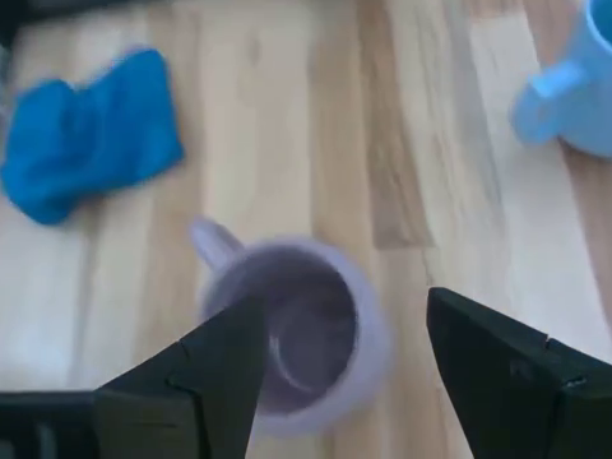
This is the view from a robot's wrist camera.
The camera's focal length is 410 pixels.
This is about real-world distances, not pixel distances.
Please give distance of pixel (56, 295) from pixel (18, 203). 3.1 inches
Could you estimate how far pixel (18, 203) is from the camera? 12.9 inches
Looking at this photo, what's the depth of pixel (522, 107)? 9.2 inches
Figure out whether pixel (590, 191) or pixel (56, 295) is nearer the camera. pixel (590, 191)
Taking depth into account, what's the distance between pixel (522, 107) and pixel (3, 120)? 18.5 inches
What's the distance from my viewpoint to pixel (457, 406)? 3.5 inches
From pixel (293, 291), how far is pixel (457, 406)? 6.4 inches
